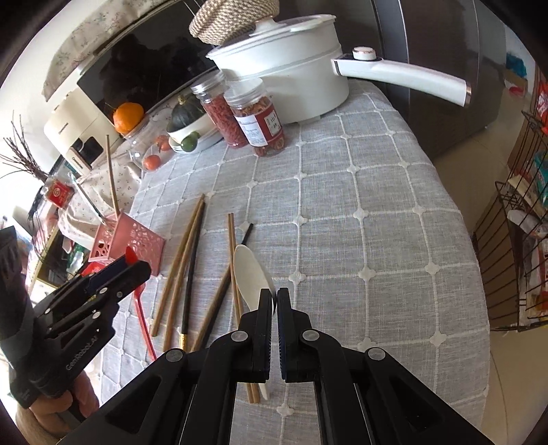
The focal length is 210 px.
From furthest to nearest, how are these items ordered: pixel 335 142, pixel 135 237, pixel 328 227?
pixel 335 142, pixel 135 237, pixel 328 227

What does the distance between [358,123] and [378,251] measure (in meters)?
0.219

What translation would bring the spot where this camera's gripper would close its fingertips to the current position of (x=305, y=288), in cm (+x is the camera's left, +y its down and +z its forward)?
(-2.9, 1.2, 7.9)

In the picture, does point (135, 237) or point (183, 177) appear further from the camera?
point (183, 177)

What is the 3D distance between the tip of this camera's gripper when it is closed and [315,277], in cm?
9.0

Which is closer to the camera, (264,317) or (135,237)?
(264,317)

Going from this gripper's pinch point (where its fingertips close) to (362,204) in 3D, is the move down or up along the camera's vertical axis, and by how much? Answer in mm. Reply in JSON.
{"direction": "up", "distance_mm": 78}

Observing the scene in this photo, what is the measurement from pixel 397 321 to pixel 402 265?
2.20 inches

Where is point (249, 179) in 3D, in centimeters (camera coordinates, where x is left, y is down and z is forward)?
(3.9, -9.2, 30.6)

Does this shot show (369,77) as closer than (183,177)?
Yes

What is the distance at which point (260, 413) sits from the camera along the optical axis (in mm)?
159

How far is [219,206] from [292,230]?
127 mm

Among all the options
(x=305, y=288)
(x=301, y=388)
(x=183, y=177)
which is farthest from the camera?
(x=183, y=177)

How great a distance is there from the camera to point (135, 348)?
24.4cm

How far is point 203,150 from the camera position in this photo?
1.301 feet

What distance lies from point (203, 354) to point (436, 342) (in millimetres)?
192

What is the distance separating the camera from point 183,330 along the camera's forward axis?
22.7 centimetres

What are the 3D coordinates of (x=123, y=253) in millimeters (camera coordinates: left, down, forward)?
(206, 17, 231)

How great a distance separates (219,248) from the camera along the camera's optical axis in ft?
0.888

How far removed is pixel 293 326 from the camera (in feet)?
0.277

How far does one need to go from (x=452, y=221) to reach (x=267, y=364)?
238 mm

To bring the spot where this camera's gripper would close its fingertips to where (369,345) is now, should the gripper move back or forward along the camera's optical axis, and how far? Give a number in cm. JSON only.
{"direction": "forward", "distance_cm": 3.1}

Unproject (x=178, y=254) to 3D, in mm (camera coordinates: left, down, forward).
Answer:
(142, 20, 286)

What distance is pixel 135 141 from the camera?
14.92 inches

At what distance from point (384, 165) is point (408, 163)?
0.118 ft

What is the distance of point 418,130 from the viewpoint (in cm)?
37.8

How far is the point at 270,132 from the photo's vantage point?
10.91 inches
